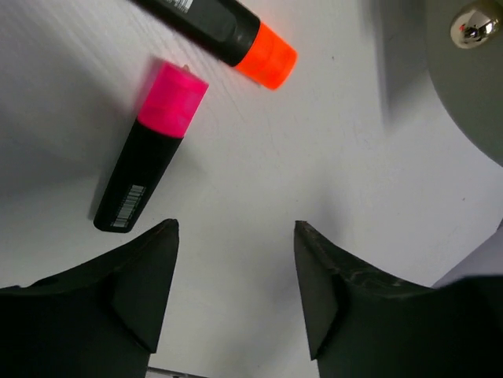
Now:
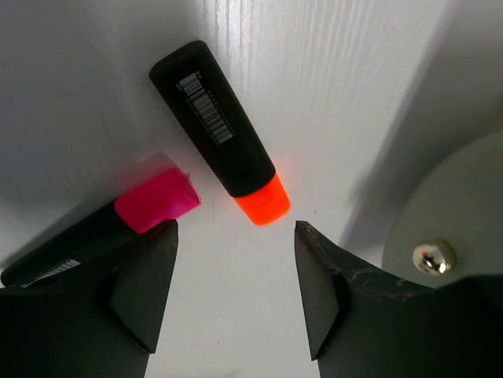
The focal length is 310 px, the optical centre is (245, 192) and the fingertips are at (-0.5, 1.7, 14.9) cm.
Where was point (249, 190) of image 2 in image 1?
[243, 51]
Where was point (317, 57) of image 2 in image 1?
out of view
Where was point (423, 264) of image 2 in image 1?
[465, 38]
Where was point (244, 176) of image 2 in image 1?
[230, 38]
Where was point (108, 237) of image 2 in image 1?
[148, 149]
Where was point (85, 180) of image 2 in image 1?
[105, 110]
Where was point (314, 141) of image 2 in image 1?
out of view
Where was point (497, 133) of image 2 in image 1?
out of view
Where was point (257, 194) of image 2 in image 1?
[252, 53]
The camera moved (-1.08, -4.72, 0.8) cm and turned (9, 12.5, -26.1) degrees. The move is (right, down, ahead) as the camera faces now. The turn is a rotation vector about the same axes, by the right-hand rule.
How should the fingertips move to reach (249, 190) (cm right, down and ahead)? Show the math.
Match in image 1: (243, 51)
Lens distortion: small
Without the rotation = (243, 51) rotated by (-9, -12.5, 26.1) degrees = (228, 102)
Disparity in y = 102 − 190 = -88 px
Pixels from centre = 102 − 192 = -90 px
Depth = (focal length × move down − pixels from centre × move ahead) / disparity = (310 × (-4.72) − (-90) × 0.8) / (-88) = (-1463.2 − (-72)) / (-88) = -1391.2 / (-88) = 15.8 cm
Right of the camera = (x − centre x) × depth / focal length = (249 − 245) × 15.8 / 310 = 0.2 cm
Down from the camera = (y − centre y) × depth / focal length = (190 − 192) × 15.8 / 310 = -0.1 cm
From the fingertips = (right, down, depth) − fingertips = (0.2, -0.1, 15.8) − (-0.5, 1.7, 14.9) = (0.7, -1.8, 0.9) cm
Between the fingers? no
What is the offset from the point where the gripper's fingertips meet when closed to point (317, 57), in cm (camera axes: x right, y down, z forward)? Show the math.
Match in image 1: out of view, so can't triangulate
Depth ≈ 13.7 cm
Right of the camera = (x − centre x) × depth / focal length = (317 − 245) × 13.7 / 310 = 3.2 cm
Down from the camera = (y − centre y) × depth / focal length = (57 − 192) × 13.7 / 310 = -6.0 cm
From the fingertips = (right, down, depth) − fingertips = (3.2, -6.0, 13.7) − (-0.5, 1.7, 14.9) = (3.7, -7.7, -1.2) cm
Between the fingers? no
